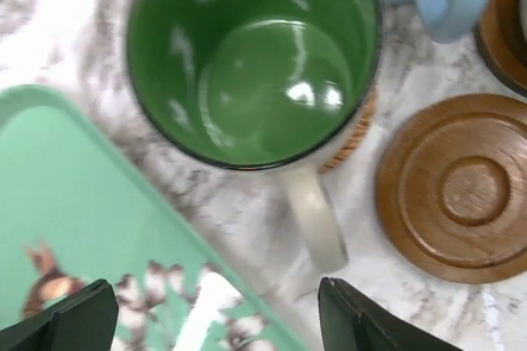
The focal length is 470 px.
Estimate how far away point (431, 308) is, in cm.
28.4
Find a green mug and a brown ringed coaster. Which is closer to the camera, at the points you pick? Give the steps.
Green mug: at (253, 35), depth ≈ 24.5 cm
Brown ringed coaster: at (476, 186), depth ≈ 27.0 cm
Comparison: 24.5 < 27.0
Closer to the camera: green mug
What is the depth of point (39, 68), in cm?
31.8
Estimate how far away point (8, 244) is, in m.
0.325
